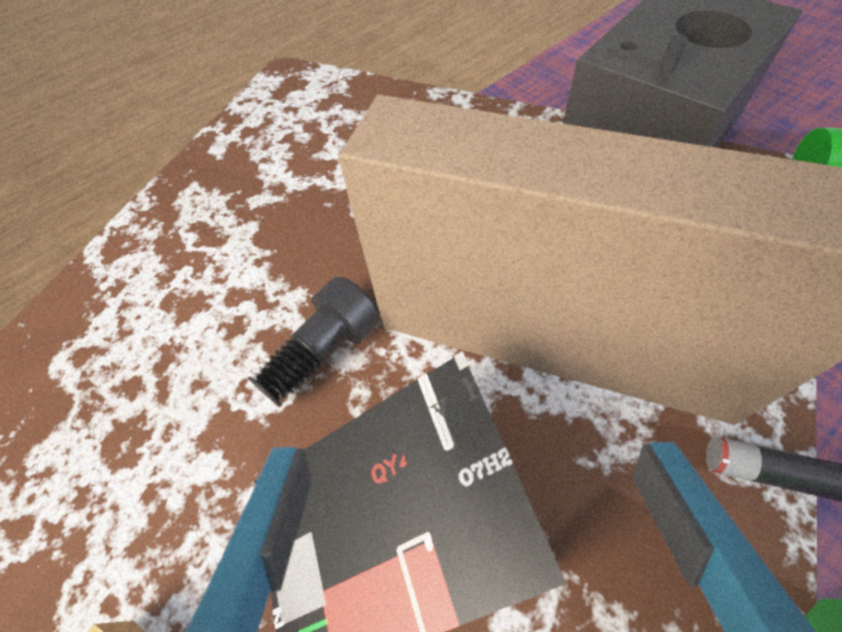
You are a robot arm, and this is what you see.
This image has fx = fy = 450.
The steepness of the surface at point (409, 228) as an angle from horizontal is 90°.
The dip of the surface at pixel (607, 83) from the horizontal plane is 90°.
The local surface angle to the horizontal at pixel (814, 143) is 90°.
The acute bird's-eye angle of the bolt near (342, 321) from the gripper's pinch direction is 51°.
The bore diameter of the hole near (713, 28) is 4 cm.
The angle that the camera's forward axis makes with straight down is 32°.
